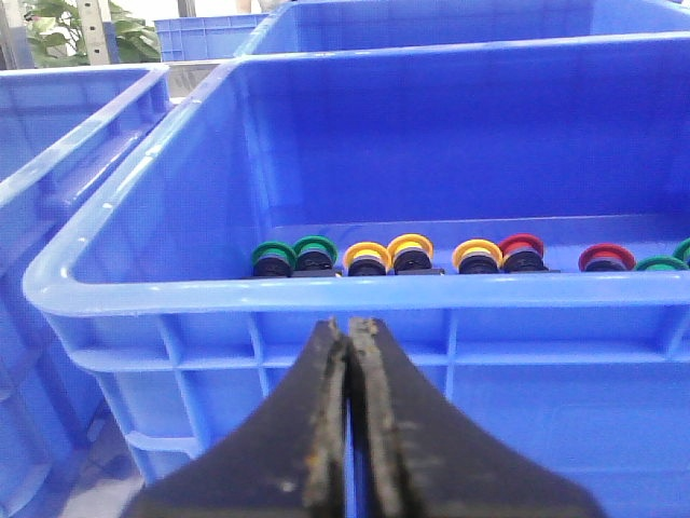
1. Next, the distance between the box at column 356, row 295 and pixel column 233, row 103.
28.8 centimetres
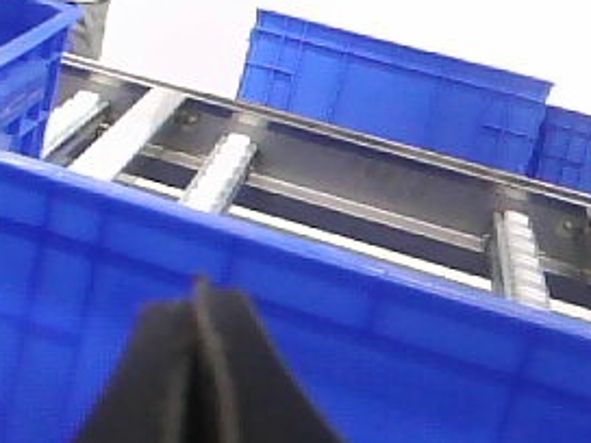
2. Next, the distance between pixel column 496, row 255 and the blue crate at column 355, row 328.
62.5 centimetres
